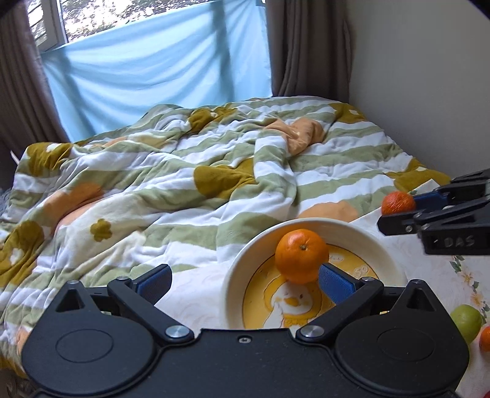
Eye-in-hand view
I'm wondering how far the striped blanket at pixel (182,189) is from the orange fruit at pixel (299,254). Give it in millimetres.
The striped blanket at pixel (182,189) lies at a distance from the orange fruit at pixel (299,254) of about 448 mm.
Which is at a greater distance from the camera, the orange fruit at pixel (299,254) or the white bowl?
Of the two, the orange fruit at pixel (299,254) and the white bowl, the farther is the white bowl.
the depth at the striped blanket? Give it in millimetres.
Seen from the camera, the striped blanket lies at a depth of 590 mm.
